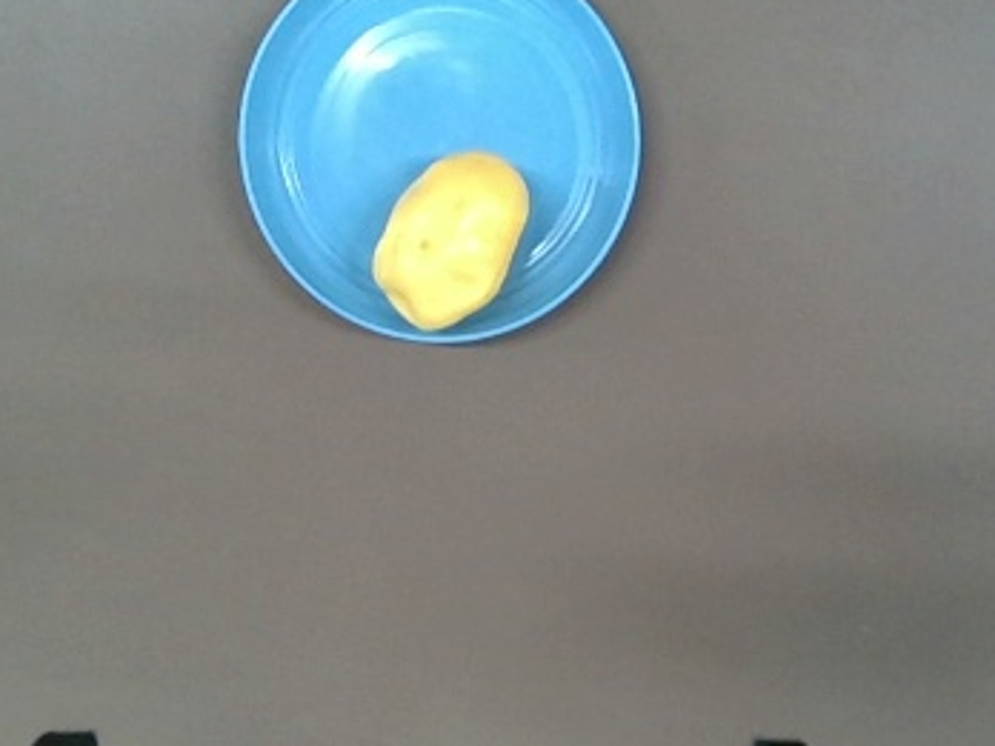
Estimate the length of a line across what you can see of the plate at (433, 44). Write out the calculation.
Real size ≈ 19.9 cm
Opposite edges: (241, 138), (639, 138)
Size in the image = 639 - 241 = 398 px
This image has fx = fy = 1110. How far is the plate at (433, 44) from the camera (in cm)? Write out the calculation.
Distance = focal length · real size / size in the image = 1110 · 19.9 / 398 = 55.5 cm
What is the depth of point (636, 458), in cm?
60.9
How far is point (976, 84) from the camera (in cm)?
56.9
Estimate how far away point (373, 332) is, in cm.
59.5
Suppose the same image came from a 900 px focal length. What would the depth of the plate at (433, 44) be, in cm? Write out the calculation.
Distance = focal length · real size / size in the image = 900 · 19.9 / 398 = 45.0 cm
